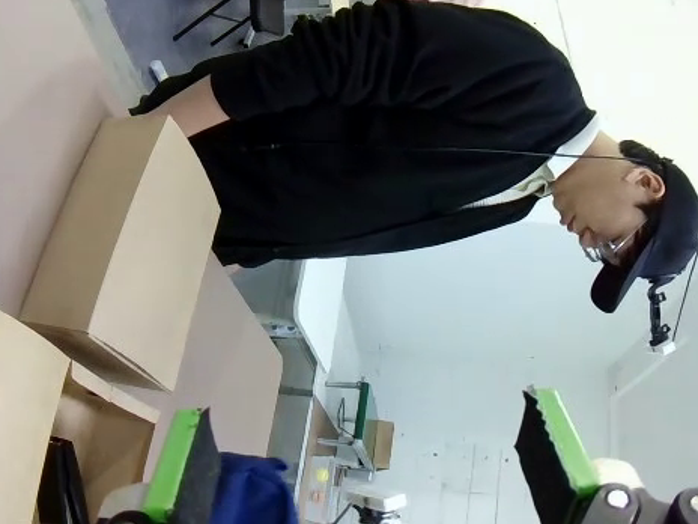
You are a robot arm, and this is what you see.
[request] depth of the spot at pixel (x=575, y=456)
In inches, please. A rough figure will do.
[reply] Approximately 4 in.
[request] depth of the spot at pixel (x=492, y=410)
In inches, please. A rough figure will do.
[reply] Approximately 151 in.
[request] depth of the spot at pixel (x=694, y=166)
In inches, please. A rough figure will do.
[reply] Approximately 104 in.
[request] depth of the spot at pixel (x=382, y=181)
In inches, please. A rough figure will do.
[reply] Approximately 29 in.
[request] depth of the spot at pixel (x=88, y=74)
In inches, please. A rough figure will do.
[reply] Approximately 20 in.
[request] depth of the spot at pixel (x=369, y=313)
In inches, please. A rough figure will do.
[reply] Approximately 153 in.
